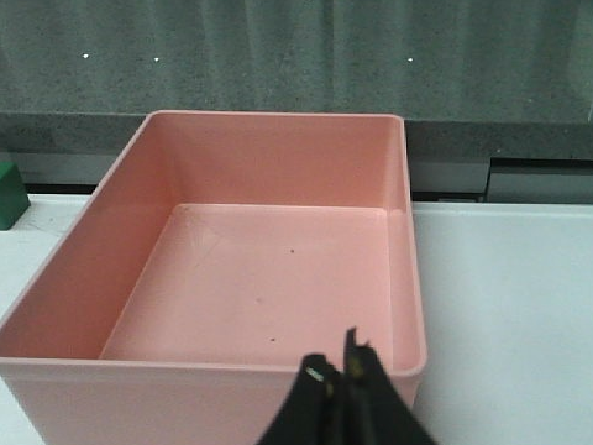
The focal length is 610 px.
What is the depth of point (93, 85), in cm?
65.5
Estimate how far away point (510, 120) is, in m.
0.585
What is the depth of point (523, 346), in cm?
46.8
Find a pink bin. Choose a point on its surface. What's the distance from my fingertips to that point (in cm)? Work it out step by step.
Where the fingertips would meet: pixel (345, 398), depth ≈ 11.7 cm
Pink bin: pixel (216, 376), depth ≈ 32.1 cm
Ahead = object depth - fingertip depth = 32.1 - 11.7 = 20.4 cm
Right of the fingertips ≈ -6.2 cm
Down from the fingertips ≈ 4.4 cm
Total distance = √(ahead² + right² + down²) = √(20.4² + (-6.2)² + 4.4²) = 21.8 cm
